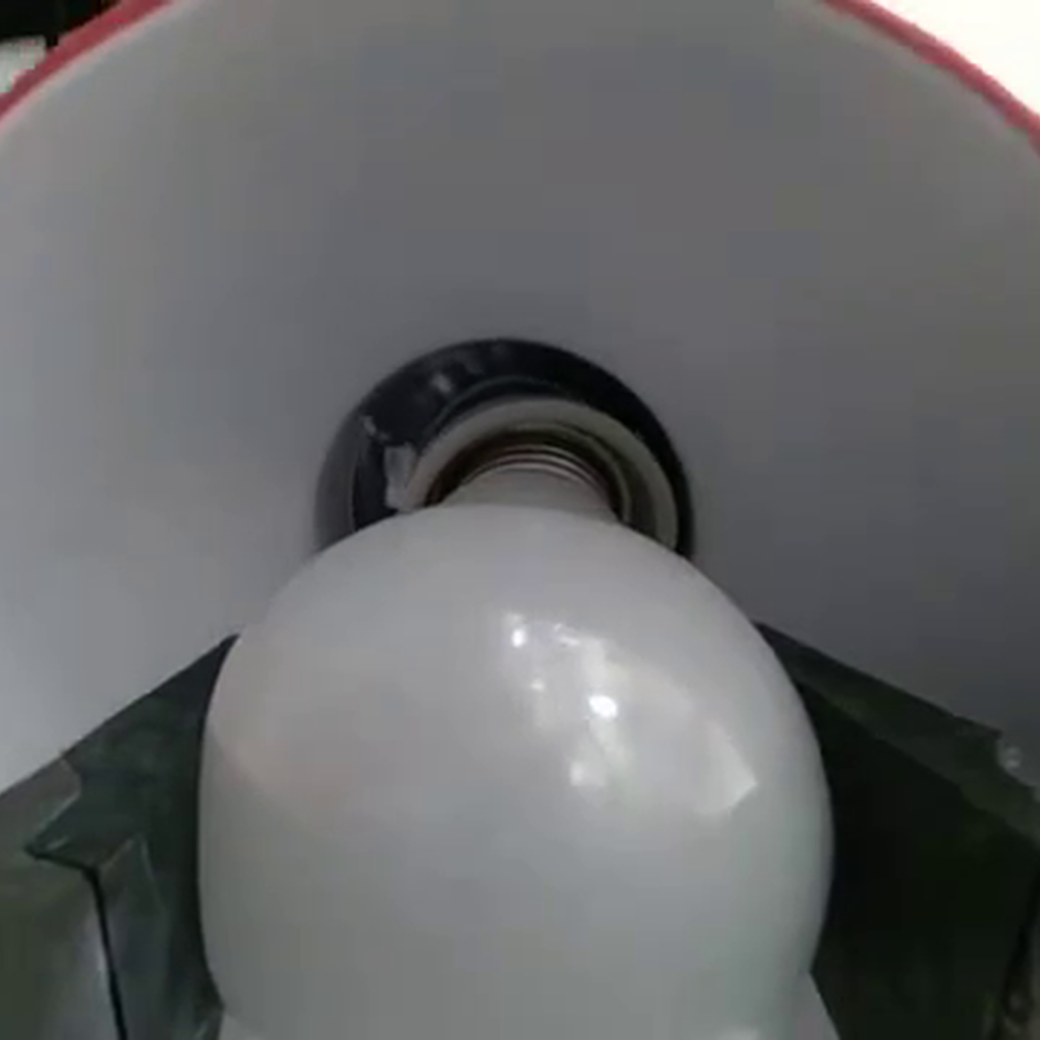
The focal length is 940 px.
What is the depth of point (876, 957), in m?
0.083
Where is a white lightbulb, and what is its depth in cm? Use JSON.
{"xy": [524, 781], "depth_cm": 7.2}
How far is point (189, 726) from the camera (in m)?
0.085
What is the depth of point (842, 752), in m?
0.087
